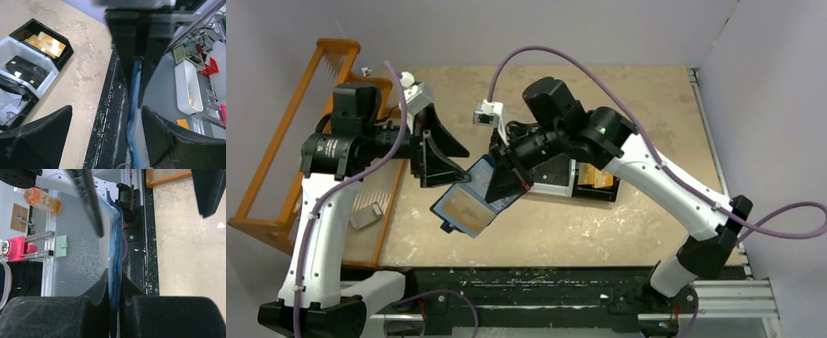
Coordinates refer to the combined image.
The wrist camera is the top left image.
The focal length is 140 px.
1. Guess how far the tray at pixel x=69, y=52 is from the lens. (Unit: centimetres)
55.0 centimetres.
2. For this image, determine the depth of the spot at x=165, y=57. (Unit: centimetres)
93.1 centimetres.
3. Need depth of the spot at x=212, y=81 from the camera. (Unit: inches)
112.9 inches.
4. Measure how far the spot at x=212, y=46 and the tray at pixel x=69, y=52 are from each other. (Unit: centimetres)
139.2 centimetres.
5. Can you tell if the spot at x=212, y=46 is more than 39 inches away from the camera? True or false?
True.
